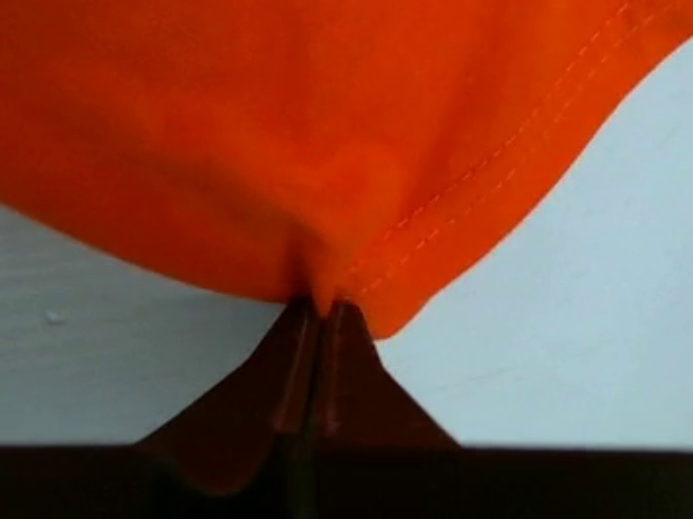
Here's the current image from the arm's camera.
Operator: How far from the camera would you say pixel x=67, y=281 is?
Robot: Roughly 125 mm.
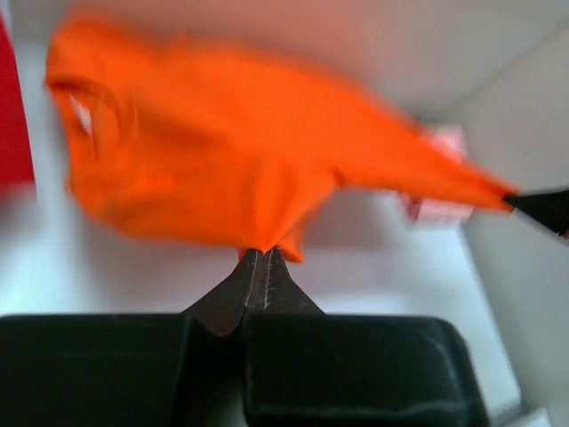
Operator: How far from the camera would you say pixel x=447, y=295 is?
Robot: Roughly 728 mm.
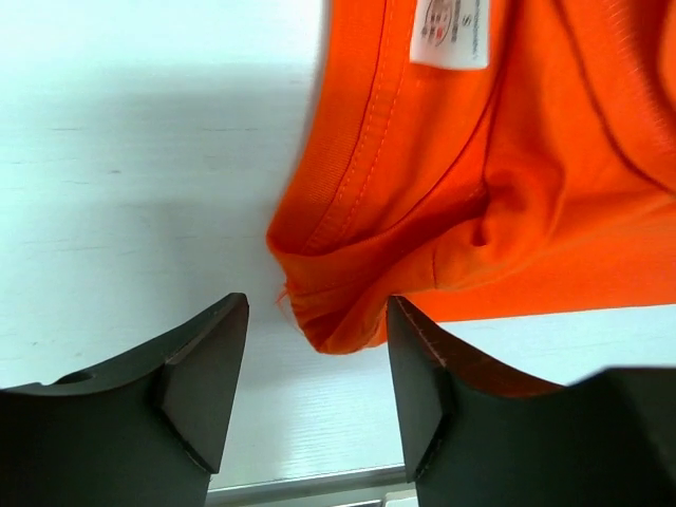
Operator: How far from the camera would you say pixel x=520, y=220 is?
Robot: Roughly 162 mm.
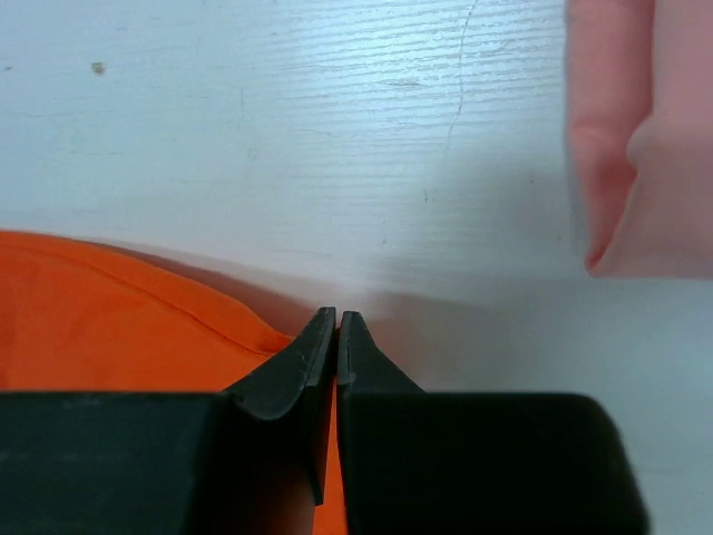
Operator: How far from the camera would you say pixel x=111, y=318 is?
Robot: Roughly 233 mm.
